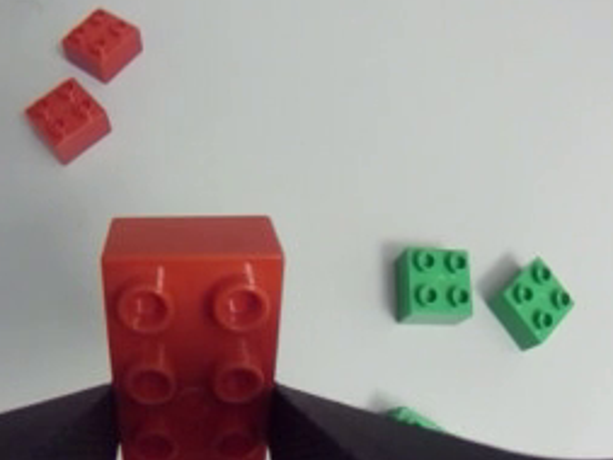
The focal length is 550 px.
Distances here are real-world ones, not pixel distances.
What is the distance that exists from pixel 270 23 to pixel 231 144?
89 millimetres

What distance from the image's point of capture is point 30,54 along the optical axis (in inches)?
11.11

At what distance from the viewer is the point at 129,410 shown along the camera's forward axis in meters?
0.100

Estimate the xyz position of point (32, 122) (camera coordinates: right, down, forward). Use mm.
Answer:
(-134, -56, 247)

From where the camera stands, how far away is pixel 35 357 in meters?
0.221

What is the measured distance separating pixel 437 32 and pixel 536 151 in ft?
0.316

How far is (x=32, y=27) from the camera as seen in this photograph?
290mm

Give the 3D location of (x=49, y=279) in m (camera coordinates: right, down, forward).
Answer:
(-0.118, 0.023, 0.236)

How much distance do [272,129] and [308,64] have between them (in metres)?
0.051

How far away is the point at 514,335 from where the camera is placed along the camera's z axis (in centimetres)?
25.7

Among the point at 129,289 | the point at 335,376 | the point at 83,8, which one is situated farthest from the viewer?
the point at 83,8

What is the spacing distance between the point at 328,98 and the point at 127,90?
4.30 inches

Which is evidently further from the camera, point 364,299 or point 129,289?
point 364,299

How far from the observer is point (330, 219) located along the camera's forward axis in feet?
0.883

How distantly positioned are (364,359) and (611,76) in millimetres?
282

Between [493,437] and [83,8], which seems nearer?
[493,437]

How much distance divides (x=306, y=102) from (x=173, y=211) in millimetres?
95

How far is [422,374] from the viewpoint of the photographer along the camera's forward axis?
0.811 feet

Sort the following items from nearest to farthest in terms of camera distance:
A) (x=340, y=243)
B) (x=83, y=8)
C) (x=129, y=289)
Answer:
(x=129, y=289), (x=340, y=243), (x=83, y=8)

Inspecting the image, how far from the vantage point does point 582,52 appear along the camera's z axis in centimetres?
35.2

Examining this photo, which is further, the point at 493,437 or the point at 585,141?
the point at 585,141

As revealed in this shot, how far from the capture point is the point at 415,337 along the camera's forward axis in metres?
0.253

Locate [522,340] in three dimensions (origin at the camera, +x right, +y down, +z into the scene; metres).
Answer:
(0.108, 0.052, 0.254)
